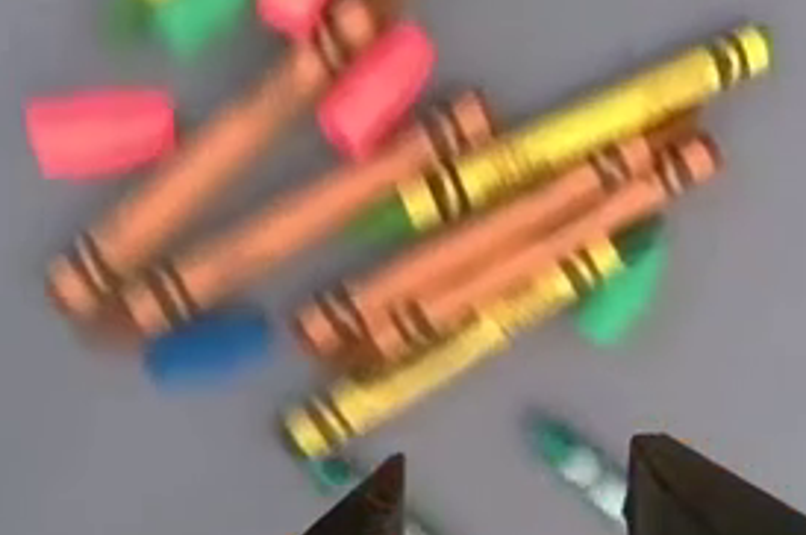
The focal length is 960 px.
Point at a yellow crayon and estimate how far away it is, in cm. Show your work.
Pixel: (728, 60)
Endpoints: (404, 213), (769, 41)
Apparent size = sqrt((769 - 404)^2 + (213 - 41)^2) = 403 px
Physical size: about 8.1 cm
Distance = focal length * physical size / apparent size = 960 * 8.1 / 403 = 19.3 cm
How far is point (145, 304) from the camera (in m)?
0.189
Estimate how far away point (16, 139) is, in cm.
17.9
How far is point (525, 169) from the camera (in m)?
0.188
